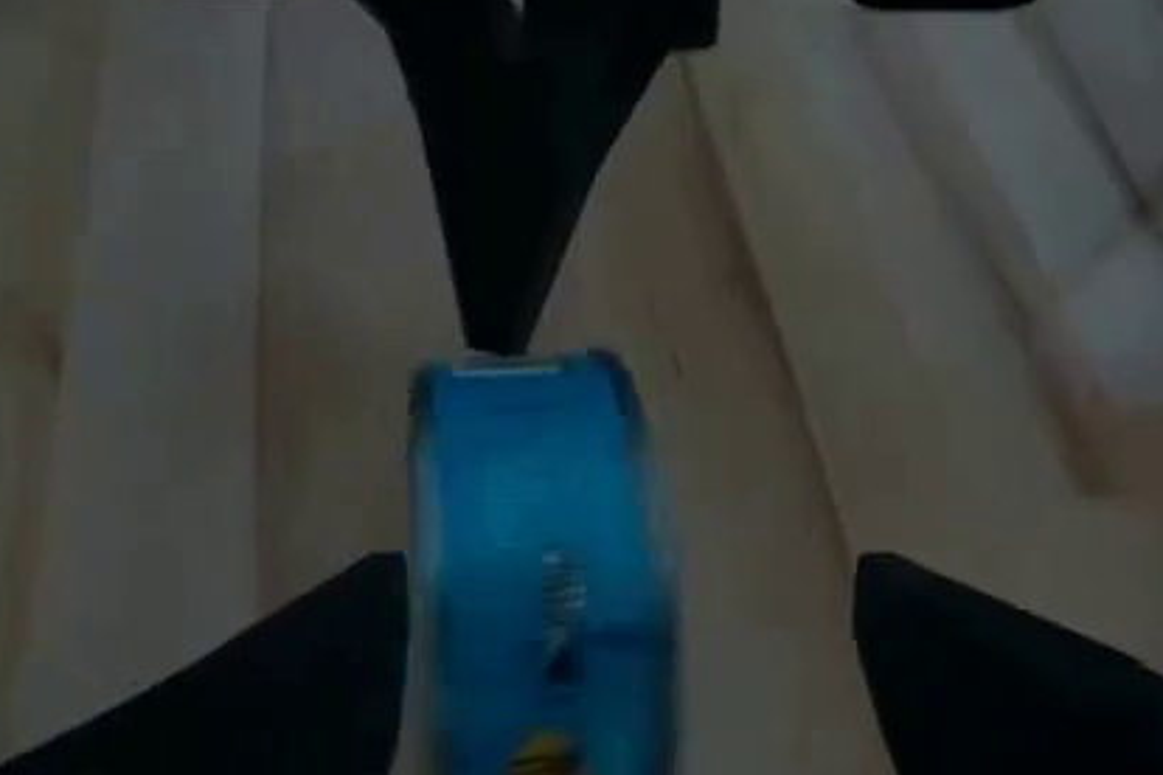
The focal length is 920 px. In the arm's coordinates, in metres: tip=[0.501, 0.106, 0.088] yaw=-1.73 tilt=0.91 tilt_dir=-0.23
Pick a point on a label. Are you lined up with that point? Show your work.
Label: at (529, 616)
Spot straight below the gripper: (623, 622)
Offset right in the picture ≈ -0.012 m
Offset up in the picture ≈ 0.000 m
Picture right, in the arm's axes = (cos(yaw), sin(yaw)) = (cos(-1.73), sin(-1.73)) = (-0.159, -0.987)
Picture up, in the arm's axes = (-sin(yaw), cos(yaw)) = (0.987, -0.159)
Move = offset right × picture right + offset up × picture up = -0.012 × (-0.159, -0.987) + 0.000 × (0.987, -0.159) = (0.002, 0.012) m
Target = tip + move = (0.501, 0.106) + (0.002, 0.012) = (0.503, 0.118) m
Distance to move = √(0.002² + 0.012²) = 0.012 m
Lined up (within 0.02 m)? 0.012 < 0.02, so yes
